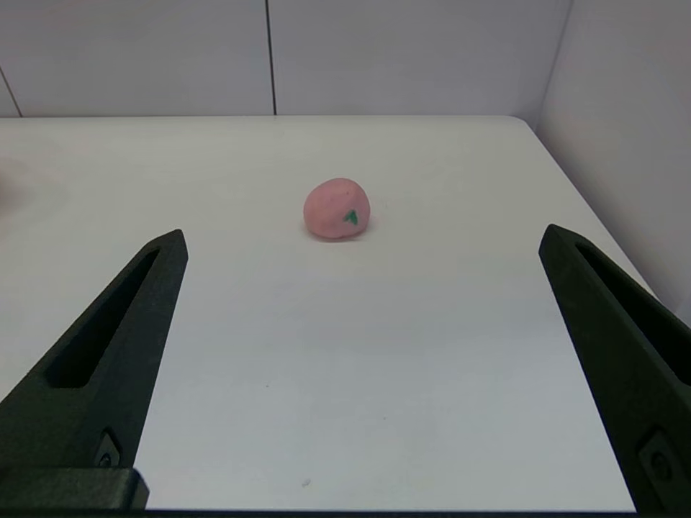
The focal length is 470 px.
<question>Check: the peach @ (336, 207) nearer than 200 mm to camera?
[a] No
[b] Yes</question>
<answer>[a]</answer>
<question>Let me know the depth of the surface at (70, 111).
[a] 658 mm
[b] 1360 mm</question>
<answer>[a]</answer>
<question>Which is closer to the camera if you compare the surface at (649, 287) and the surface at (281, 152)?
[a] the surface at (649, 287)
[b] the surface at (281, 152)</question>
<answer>[a]</answer>
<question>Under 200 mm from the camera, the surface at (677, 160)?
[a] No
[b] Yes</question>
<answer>[a]</answer>
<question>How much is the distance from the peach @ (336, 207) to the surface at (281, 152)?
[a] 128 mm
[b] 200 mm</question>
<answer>[b]</answer>
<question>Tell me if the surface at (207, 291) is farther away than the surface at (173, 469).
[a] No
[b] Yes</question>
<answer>[b]</answer>
